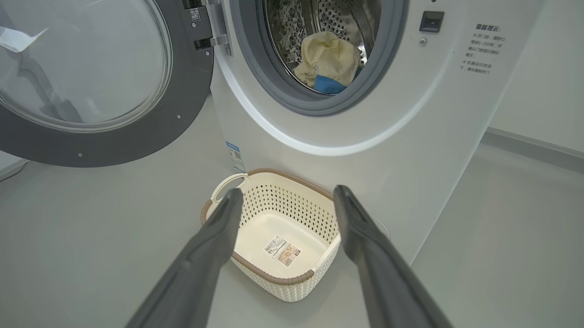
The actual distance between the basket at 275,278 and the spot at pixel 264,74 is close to 383 millimetres.
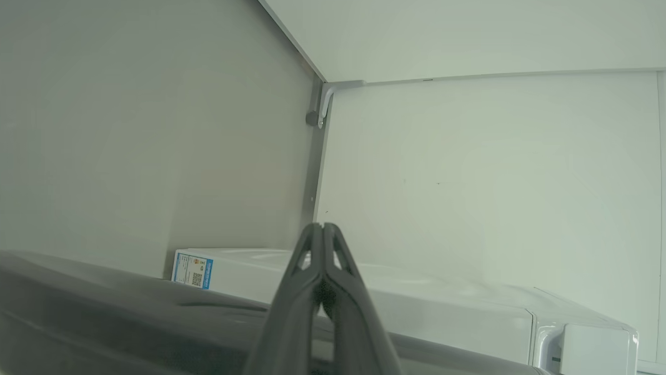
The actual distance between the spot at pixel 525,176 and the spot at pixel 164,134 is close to 1010 millimetres.
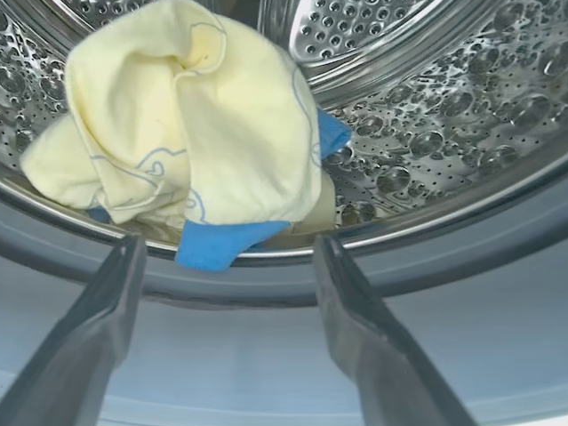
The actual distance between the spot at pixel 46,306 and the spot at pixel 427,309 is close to 155 millimetres.
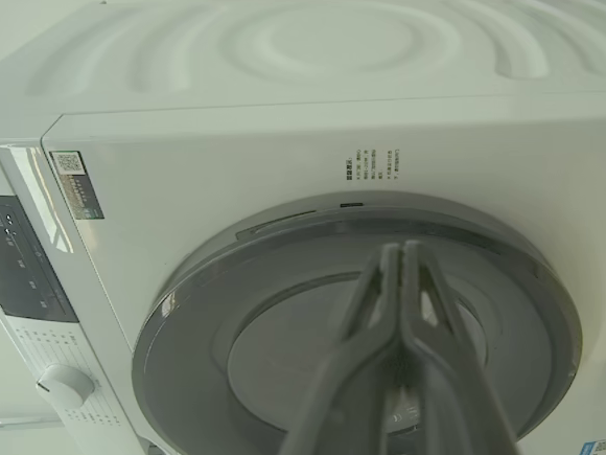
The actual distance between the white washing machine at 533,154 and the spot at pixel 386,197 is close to 132 millimetres.
